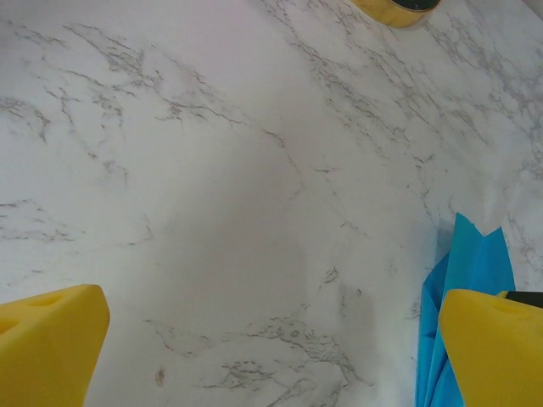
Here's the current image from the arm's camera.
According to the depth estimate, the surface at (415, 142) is twenty-nine centimetres from the camera.
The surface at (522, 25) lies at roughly forty-five centimetres from the camera.
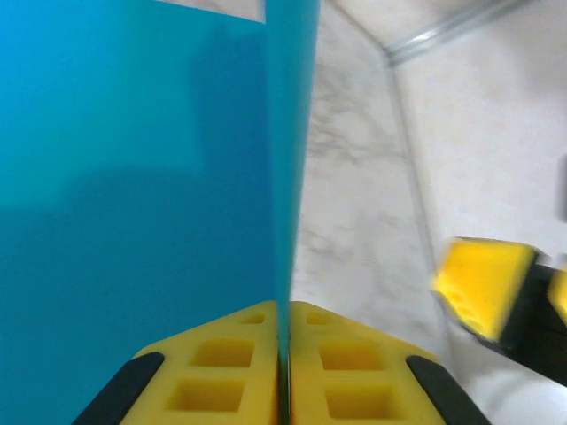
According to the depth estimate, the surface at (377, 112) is sixty centimetres from the camera.
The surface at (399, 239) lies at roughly fifty-five centimetres from the camera.
